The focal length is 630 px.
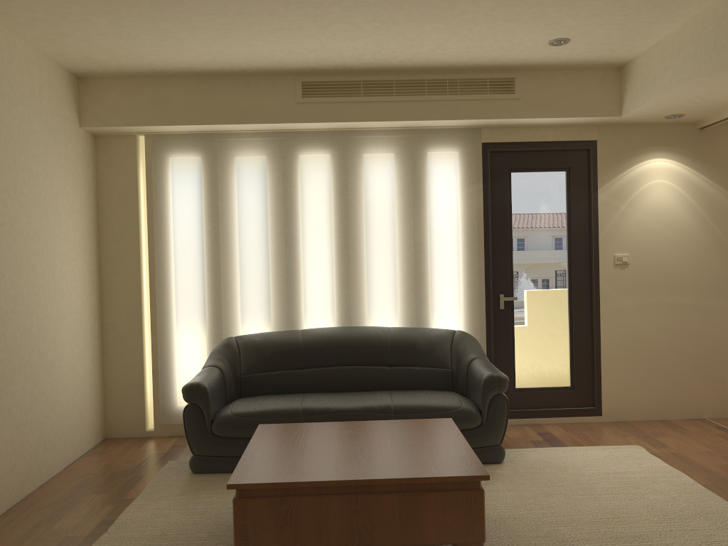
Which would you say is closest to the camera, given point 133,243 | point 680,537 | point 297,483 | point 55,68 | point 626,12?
point 297,483

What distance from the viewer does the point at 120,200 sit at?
17.7ft

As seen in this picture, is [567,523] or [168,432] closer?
[567,523]

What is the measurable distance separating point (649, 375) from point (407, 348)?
2235 mm

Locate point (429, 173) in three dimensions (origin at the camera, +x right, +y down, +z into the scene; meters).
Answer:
(0.56, -0.86, 5.44)

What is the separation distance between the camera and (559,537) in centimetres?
329

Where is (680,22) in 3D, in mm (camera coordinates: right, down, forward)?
(2108, -1668, 4197)

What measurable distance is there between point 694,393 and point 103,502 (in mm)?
4834

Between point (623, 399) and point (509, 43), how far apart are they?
319 centimetres

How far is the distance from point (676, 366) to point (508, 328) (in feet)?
4.99

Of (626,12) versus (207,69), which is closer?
(626,12)

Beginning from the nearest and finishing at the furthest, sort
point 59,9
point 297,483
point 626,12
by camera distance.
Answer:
point 297,483 < point 59,9 < point 626,12

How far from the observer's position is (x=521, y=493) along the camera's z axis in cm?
390

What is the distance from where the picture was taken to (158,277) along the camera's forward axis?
539cm

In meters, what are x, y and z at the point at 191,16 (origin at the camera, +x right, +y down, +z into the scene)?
(-1.06, -1.58, 3.89)

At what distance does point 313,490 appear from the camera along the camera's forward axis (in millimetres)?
2874

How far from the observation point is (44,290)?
4.41 meters

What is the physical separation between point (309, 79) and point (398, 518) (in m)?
3.55

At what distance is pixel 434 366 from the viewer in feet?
16.5

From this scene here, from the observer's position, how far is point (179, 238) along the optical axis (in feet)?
17.7

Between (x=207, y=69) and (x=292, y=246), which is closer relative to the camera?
(x=207, y=69)

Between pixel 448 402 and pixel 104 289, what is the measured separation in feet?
10.0

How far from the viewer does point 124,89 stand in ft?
16.7
